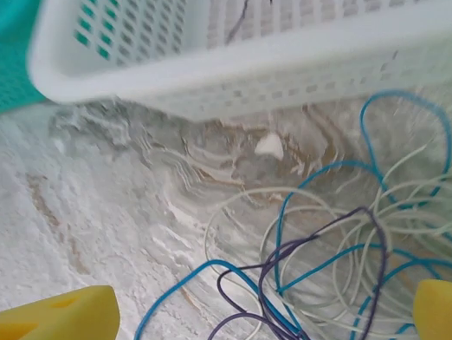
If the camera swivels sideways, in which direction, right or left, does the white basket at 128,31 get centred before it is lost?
left

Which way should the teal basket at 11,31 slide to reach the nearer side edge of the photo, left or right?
left

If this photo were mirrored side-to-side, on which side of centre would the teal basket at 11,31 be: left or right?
right

